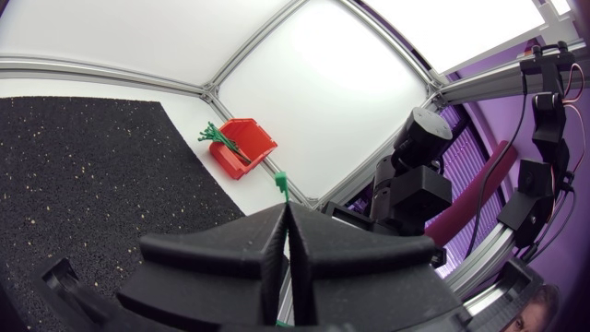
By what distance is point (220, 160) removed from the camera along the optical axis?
0.597m

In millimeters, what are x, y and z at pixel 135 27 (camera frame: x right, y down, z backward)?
(-401, -327, -373)

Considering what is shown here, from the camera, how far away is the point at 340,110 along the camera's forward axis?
81.0 centimetres

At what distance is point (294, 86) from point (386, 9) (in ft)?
1.635

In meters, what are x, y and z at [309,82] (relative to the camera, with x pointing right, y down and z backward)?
(0.094, -0.278, -0.823)

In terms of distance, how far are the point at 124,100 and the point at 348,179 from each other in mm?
800

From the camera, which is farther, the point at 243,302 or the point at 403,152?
the point at 403,152

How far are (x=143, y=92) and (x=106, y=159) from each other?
34.0cm

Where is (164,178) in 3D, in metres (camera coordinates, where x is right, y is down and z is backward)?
(-0.248, 0.057, -0.373)

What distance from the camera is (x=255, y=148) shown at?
77.3 cm

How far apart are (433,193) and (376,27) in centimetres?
82.6

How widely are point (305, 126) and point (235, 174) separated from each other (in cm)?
37.8

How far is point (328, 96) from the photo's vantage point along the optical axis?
0.813 m

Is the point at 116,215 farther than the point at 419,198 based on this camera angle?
Yes

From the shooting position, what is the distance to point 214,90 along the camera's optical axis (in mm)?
884

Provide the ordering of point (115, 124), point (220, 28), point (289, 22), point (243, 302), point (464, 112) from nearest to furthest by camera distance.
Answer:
point (243, 302) < point (115, 124) < point (220, 28) < point (289, 22) < point (464, 112)

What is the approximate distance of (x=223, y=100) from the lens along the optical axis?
914mm

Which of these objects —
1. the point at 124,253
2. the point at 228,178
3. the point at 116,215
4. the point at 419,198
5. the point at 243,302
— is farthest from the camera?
the point at 228,178

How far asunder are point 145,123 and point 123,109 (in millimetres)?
69

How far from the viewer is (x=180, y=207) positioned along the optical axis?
1.167 feet

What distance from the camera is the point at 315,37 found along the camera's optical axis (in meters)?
0.791

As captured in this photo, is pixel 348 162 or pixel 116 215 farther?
pixel 348 162

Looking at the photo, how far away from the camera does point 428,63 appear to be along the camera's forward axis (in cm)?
63.2
